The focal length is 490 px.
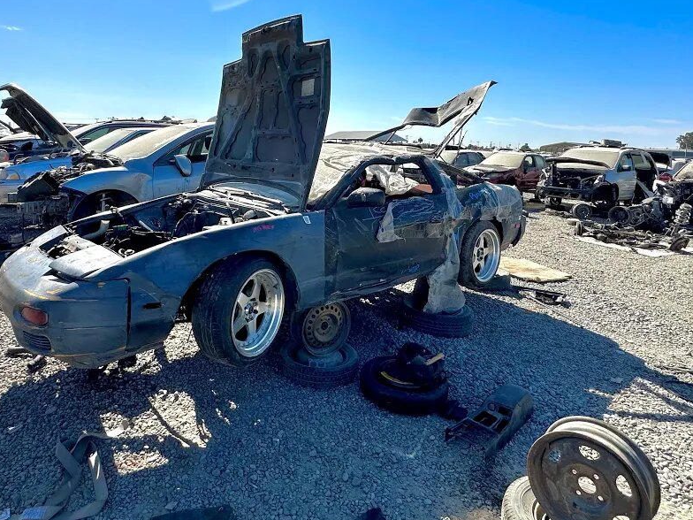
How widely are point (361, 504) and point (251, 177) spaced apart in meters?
2.91

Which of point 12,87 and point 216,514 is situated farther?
point 12,87

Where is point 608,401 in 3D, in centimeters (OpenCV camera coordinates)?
(188, 101, 378)

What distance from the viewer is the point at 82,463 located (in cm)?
256

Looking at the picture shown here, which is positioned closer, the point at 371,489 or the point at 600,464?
the point at 600,464

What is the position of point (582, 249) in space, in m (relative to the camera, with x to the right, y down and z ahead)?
(4.33, -0.21, 9.44)

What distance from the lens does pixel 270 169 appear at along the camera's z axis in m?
4.31

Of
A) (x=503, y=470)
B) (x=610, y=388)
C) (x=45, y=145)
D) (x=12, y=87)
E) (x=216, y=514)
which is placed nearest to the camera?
(x=216, y=514)

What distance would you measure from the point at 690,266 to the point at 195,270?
8680 millimetres

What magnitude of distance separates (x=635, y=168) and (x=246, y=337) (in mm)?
13656

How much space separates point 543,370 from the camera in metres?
4.17

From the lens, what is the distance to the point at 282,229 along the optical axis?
3372 mm

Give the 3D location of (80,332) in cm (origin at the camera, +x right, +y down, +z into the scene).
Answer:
(-149, 41, 264)

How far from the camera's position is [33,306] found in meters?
2.65

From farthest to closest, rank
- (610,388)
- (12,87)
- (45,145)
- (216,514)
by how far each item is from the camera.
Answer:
(45,145) → (12,87) → (610,388) → (216,514)

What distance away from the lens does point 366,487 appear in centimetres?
264

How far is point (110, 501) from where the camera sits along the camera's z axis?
240 cm

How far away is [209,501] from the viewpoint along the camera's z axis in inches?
95.8

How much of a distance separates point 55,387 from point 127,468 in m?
1.11

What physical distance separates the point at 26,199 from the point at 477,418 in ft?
21.9

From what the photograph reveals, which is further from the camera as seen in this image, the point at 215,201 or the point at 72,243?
the point at 215,201

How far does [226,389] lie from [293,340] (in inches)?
24.0

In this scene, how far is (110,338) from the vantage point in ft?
8.88
